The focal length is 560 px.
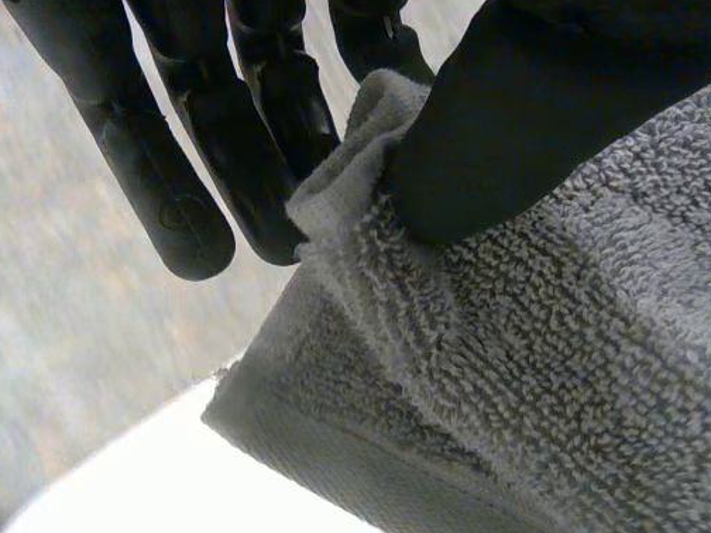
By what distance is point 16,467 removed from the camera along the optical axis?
0.56 m

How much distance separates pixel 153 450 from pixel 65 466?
12.3 cm

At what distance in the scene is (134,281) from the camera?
55.9 cm

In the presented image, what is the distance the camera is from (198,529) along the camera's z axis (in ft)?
1.32

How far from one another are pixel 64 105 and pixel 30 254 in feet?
0.47

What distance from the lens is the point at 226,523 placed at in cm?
39.4

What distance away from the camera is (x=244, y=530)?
1.250ft

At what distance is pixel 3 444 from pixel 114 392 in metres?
0.12

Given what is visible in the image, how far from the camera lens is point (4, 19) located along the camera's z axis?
1.541 feet

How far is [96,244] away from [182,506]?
0.26 m

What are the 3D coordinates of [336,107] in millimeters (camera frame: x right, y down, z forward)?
(-20, -169, 592)

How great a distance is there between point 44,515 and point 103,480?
0.07 metres

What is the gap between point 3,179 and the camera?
1.631 ft

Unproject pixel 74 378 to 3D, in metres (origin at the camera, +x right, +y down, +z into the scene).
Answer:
(-0.290, 0.116, 0.561)

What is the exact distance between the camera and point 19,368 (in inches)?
21.27

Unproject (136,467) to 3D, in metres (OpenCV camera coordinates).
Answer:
(-0.210, 0.193, 0.523)

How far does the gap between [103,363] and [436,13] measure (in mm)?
516

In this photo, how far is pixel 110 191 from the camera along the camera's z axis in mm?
531
